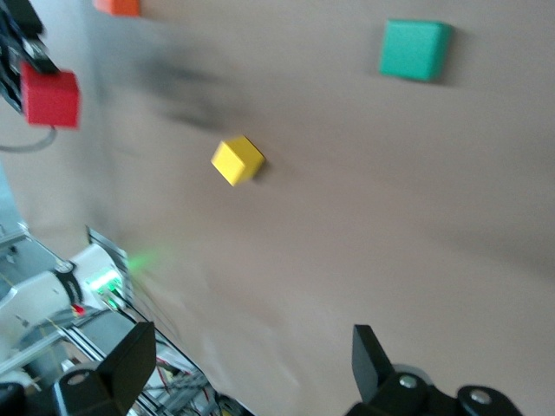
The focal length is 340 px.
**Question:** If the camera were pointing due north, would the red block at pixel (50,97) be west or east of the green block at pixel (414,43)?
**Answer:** West

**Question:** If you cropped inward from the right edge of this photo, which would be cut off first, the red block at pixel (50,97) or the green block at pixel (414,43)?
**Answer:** The green block

